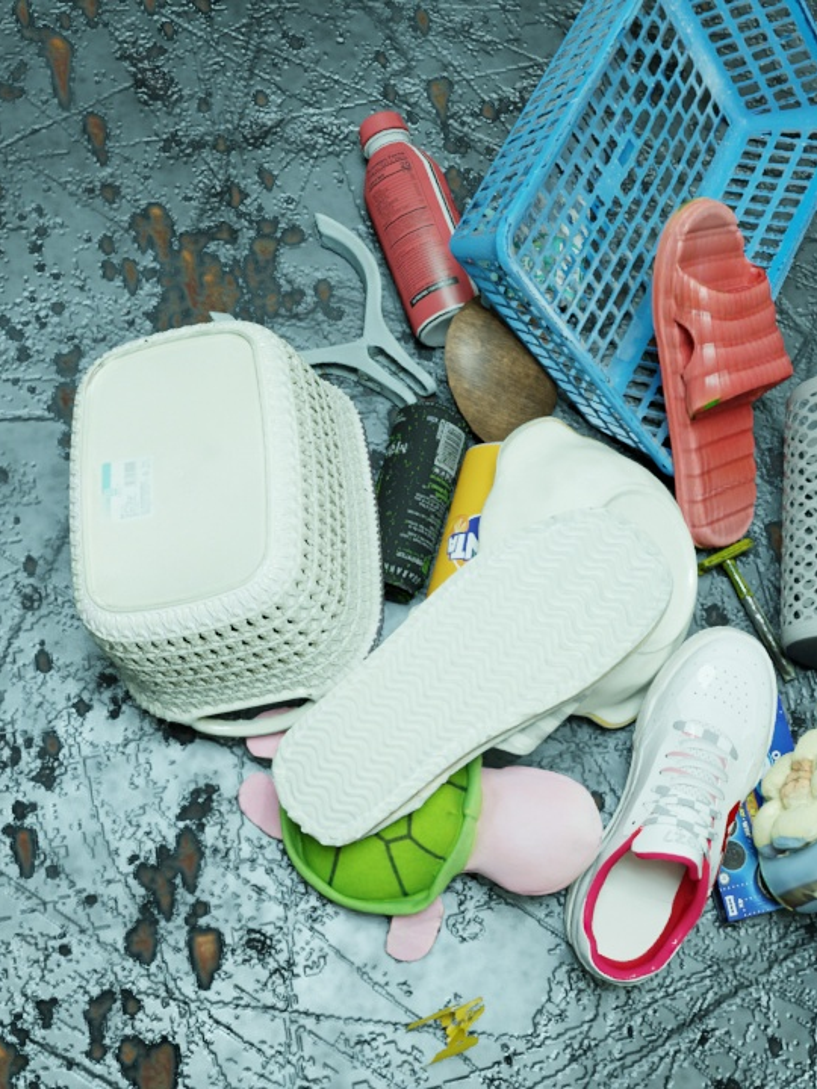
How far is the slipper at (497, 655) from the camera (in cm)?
83.8
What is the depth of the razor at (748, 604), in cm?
99.8
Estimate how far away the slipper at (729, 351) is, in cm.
95.7
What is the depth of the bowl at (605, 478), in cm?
91.9
